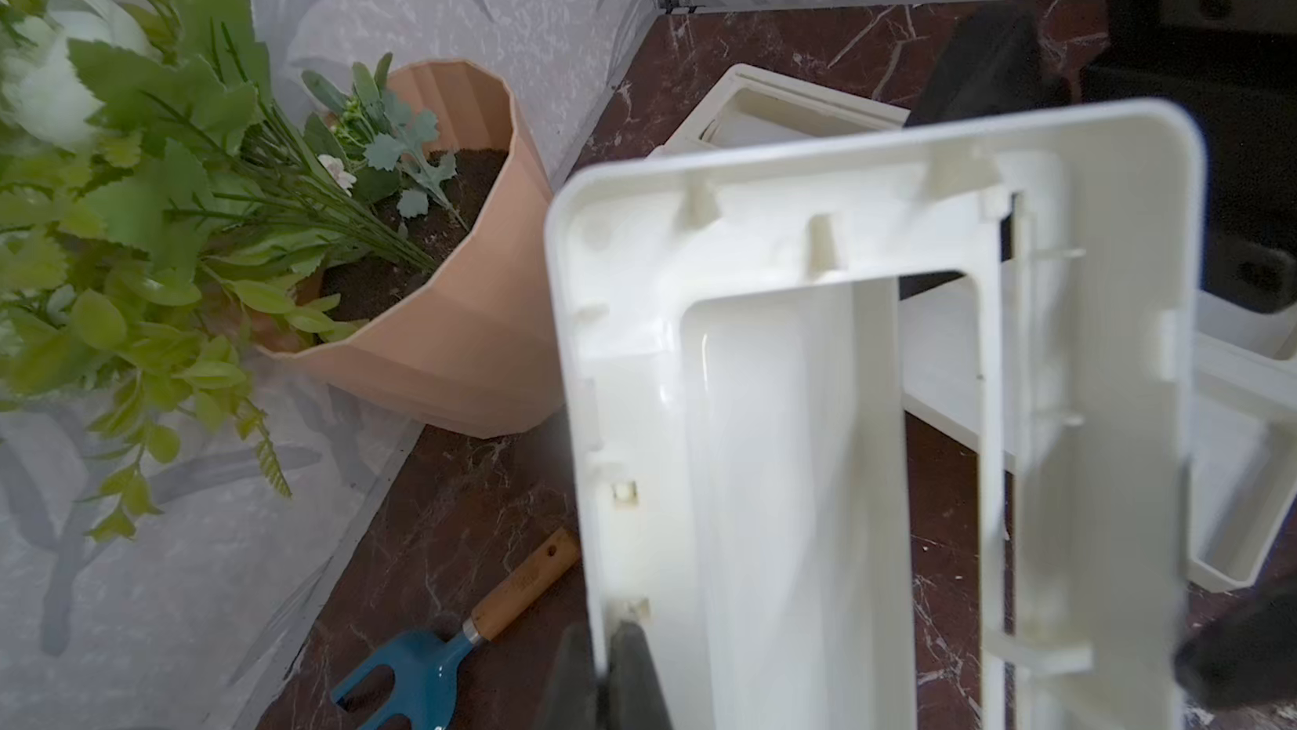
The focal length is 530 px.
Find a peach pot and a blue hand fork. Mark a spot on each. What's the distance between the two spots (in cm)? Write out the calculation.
Peach pot: pixel (455, 357), depth ≈ 28.5 cm
Blue hand fork: pixel (424, 660), depth ≈ 33.7 cm
Difference across the image ≈ 18.6 cm
Depth difference = 33.7 - 28.5 = 5.2 cm
Total distance = √(difference across the image² + depth difference²) = √(18.6² + 5.2²) = 19.3 cm
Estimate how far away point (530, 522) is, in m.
0.38
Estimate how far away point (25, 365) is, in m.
0.18
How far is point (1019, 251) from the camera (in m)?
0.09
